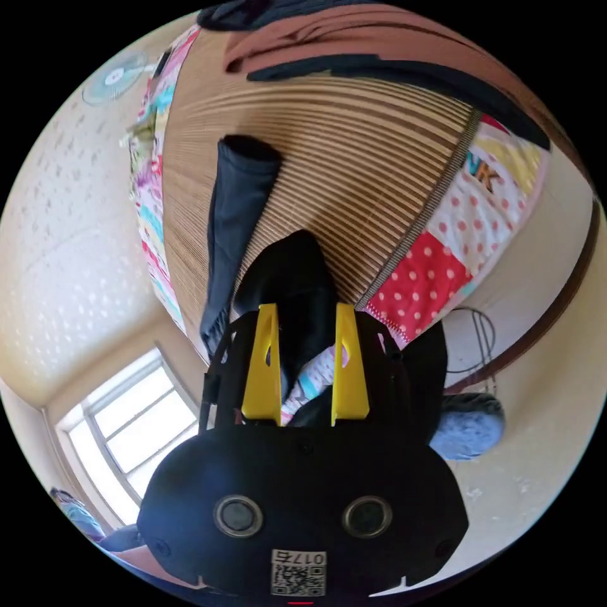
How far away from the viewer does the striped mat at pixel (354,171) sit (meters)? 0.121 m
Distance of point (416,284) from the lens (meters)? 0.133 m
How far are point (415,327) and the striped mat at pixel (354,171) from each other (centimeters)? 15.2 cm
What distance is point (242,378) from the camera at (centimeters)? 7.2 cm
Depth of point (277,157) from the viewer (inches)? 6.0 in
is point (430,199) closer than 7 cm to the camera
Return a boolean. False
